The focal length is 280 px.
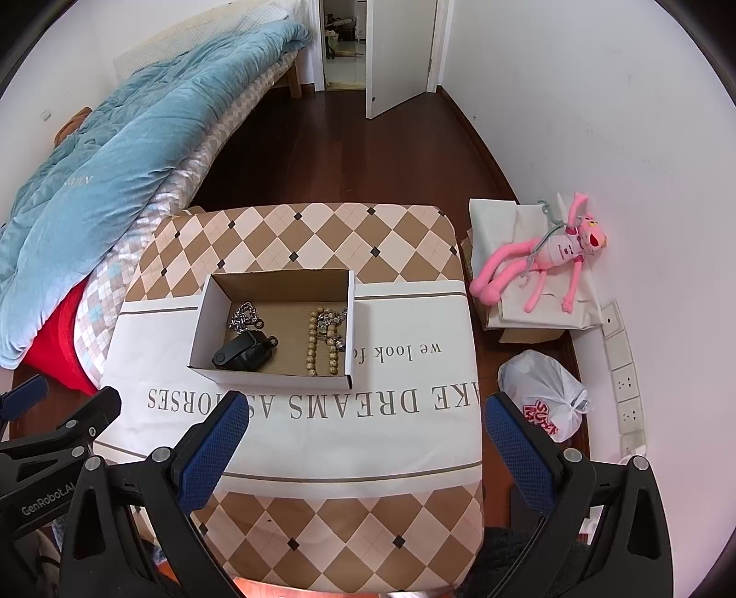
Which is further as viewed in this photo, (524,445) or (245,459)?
(245,459)

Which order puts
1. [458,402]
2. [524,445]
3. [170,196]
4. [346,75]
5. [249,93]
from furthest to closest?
[346,75], [249,93], [170,196], [458,402], [524,445]

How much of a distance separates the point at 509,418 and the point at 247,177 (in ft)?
4.646

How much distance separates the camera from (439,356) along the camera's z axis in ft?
1.120

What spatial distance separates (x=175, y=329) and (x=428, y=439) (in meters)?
0.376

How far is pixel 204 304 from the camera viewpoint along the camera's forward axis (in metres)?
0.294

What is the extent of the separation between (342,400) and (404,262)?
20.9cm

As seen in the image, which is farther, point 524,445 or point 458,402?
point 458,402

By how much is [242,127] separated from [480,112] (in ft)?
4.708

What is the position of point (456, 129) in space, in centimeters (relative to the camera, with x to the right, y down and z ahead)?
(54.9, -110.5, 139.1)

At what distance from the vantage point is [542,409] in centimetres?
56.4

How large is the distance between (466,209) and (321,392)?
3.418 ft

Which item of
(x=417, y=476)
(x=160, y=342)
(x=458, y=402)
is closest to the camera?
(x=417, y=476)

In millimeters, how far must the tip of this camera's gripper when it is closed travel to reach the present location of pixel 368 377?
204

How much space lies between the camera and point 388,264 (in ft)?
1.310

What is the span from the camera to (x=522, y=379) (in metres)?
0.660

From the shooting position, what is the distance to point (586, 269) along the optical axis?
1.998ft

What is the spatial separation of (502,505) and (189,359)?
2.747 ft

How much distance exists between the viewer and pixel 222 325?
0.338 m

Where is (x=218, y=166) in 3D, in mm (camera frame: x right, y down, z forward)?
(-781, -780, 1215)

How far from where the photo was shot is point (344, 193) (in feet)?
3.608

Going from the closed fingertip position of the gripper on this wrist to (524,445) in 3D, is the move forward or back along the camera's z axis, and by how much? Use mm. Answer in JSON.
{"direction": "back", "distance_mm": 56}

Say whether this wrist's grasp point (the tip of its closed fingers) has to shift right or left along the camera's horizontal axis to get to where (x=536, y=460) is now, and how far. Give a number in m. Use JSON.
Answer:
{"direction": "right", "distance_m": 0.050}

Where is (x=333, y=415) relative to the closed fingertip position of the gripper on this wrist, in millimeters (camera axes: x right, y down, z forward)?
(-38, 80, 180)

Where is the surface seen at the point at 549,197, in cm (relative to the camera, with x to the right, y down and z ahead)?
(63.7, -40.1, 77.0)

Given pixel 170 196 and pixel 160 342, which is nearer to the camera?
pixel 160 342

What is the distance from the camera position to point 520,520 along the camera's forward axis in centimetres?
54.5
